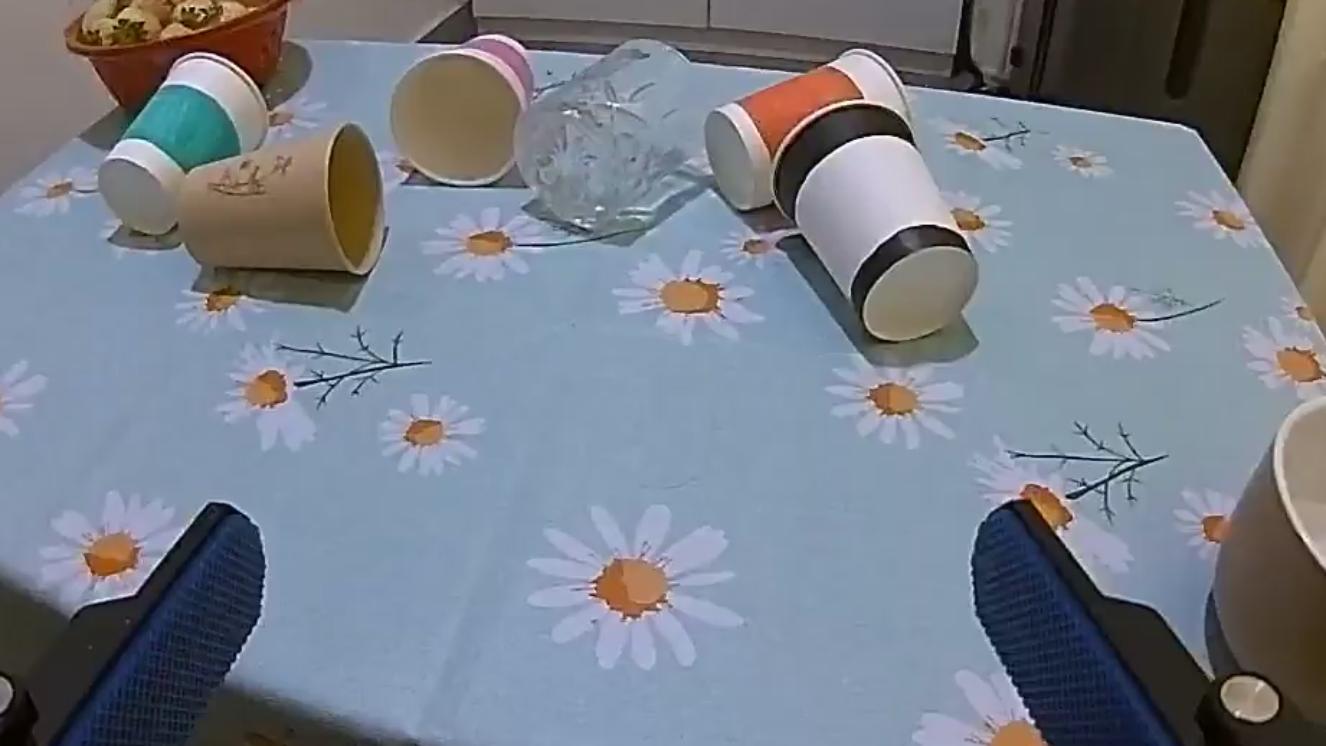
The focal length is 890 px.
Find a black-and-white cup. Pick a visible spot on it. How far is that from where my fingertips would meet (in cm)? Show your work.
Where the fingertips would meet: at (618, 515), depth ≈ 12.9 cm
Black-and-white cup: at (883, 223), depth ≈ 34.8 cm
Ahead = object depth - fingertip depth = 34.8 - 12.9 = 21.9 cm
Right of the fingertips ≈ 10.9 cm
Down from the fingertips ≈ -5.6 cm
Straight-line distance = √(ahead² + right² + down²) = √(21.9² + 10.9² + (-5.6)²) = 25.1 cm
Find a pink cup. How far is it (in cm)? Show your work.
Position in the image: (461, 108)
Edges: (437, 182), (479, 37)
Span in pixels = √((479 - 437)² + (182 - 37)²) = 151 px
True span ≈ 8.3 cm
Distance from the camera = focal length · true span / span in pixels = 890 · 8.3 / 151 = 48.9 cm
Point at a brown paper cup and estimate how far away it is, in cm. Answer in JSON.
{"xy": [292, 198], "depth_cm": 37.6}
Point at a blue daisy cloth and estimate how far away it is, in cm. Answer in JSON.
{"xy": [624, 411], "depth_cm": 33.7}
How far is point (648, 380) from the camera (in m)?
0.353
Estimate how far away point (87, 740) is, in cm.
6.3
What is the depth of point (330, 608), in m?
0.261
